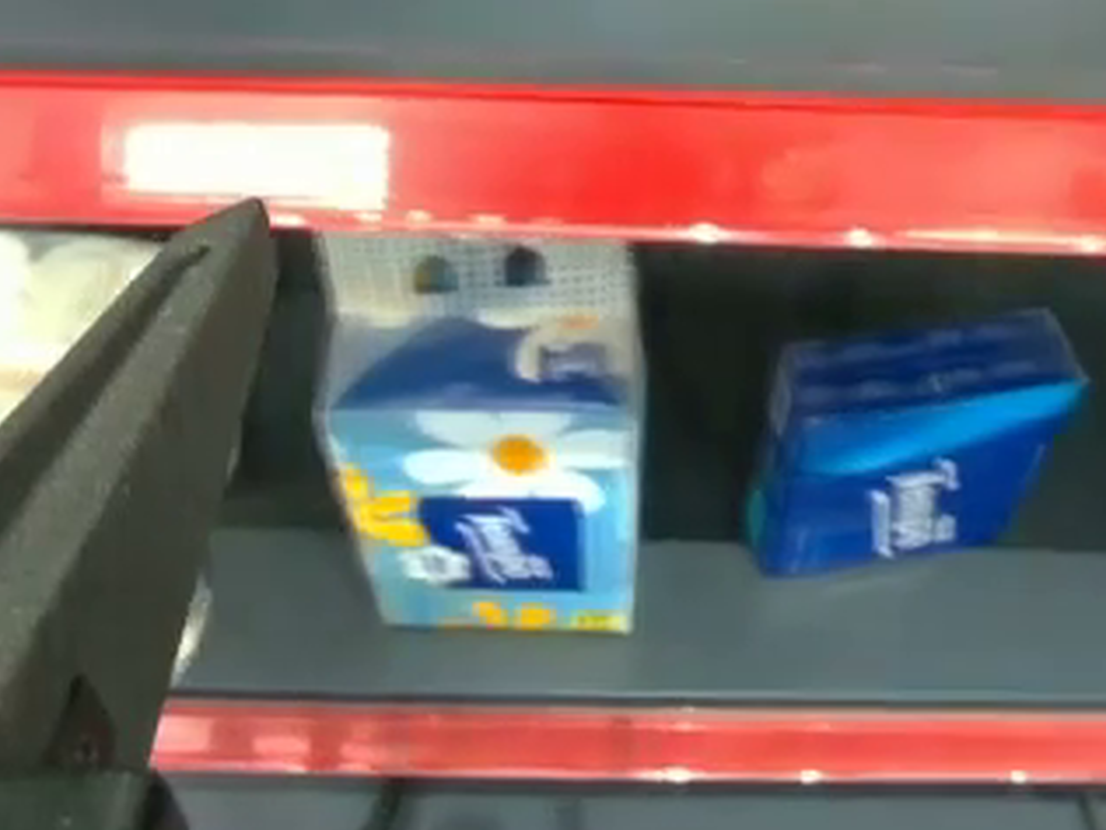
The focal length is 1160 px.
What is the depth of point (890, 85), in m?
0.297
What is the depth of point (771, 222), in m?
0.303
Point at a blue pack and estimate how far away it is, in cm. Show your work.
Position in the image: (908, 439)
Opposite edges: (760, 465), (1068, 419)
Size in the image = √((1068 - 760)² + (465 - 419)²) = 311 px
Actual size ≈ 15.4 cm
Depth = focal length · actual size / size in the image = 1160 · 15.4 / 311 = 57.4 cm
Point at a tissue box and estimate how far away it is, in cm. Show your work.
Position in the image: (484, 474)
Opposite edges: (318, 430), (637, 439)
Size in the image = √((637 - 318)² + (439 - 430)²) = 319 px
Actual size ≈ 13.5 cm
Depth = focal length · actual size / size in the image = 1160 · 13.5 / 319 = 49.1 cm
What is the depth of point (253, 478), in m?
0.693
